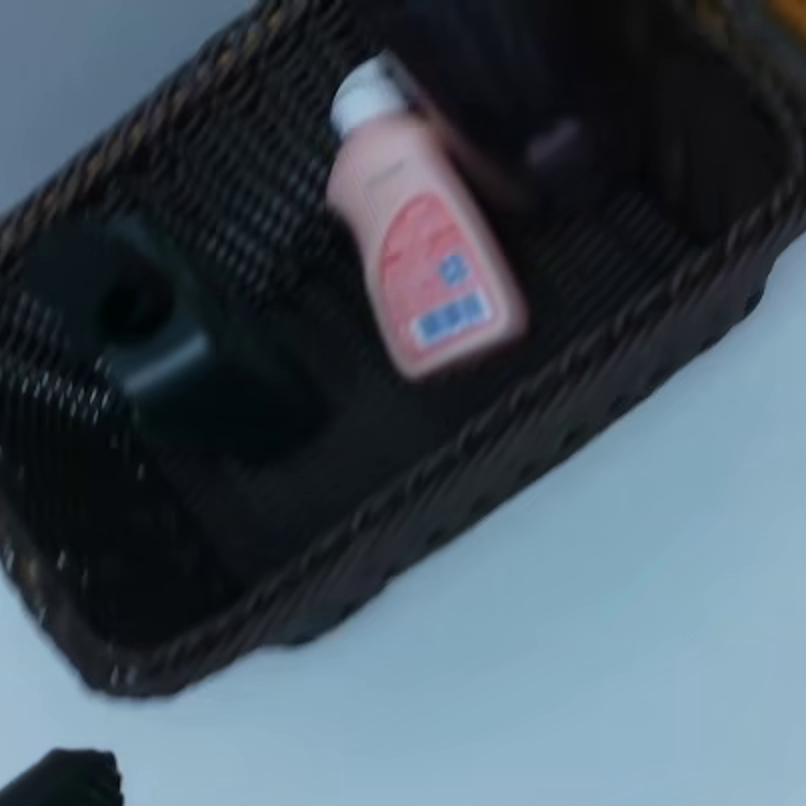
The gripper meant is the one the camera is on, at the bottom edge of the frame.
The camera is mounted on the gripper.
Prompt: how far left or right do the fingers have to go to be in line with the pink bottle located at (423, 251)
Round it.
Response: Taken left-right from the claw, the pink bottle located at (423, 251) is located 2 cm left.

